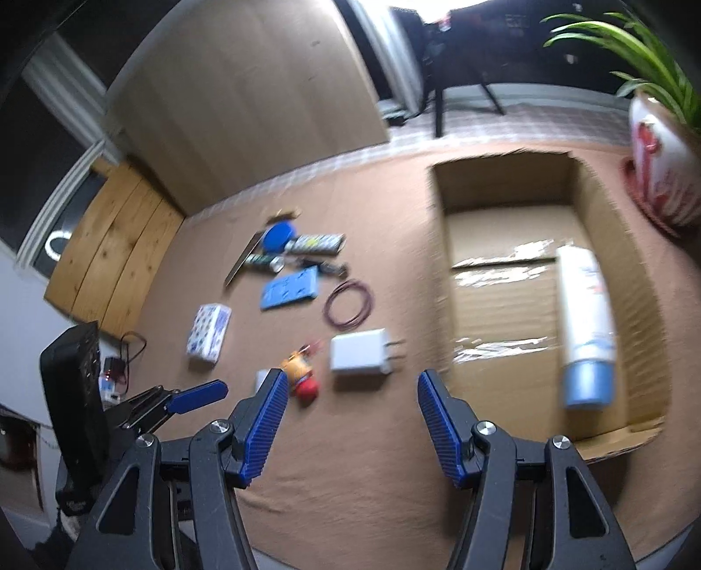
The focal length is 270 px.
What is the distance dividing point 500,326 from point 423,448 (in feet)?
0.392

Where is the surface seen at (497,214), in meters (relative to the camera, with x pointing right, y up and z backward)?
(0.155, 0.095, -0.248)

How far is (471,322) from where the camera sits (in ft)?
0.709

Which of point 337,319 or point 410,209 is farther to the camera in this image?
point 410,209

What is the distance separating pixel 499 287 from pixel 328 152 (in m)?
0.379

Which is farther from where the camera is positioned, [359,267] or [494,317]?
[359,267]

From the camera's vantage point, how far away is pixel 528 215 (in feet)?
0.761

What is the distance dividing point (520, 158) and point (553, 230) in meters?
0.080

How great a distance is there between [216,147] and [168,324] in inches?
14.53

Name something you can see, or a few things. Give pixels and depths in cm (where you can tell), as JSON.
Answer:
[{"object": "blue cap", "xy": [590, 384]}, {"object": "blue pouch", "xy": [289, 287], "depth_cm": 31.9}, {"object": "white charger", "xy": [361, 358], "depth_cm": 22.5}, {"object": "tissue pack", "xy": [209, 334], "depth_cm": 31.7}, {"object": "potted plant", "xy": [661, 171]}, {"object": "open cardboard box", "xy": [445, 280], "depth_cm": 19.2}]

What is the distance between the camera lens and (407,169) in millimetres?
342

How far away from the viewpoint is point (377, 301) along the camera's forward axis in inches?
10.64

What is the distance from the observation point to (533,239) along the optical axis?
22.0 cm

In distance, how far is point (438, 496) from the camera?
0.548ft

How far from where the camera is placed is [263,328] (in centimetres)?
31.7

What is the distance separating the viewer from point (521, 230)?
0.229 m

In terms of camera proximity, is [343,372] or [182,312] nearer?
[343,372]

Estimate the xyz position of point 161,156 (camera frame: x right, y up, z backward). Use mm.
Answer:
(-458, 355, -459)
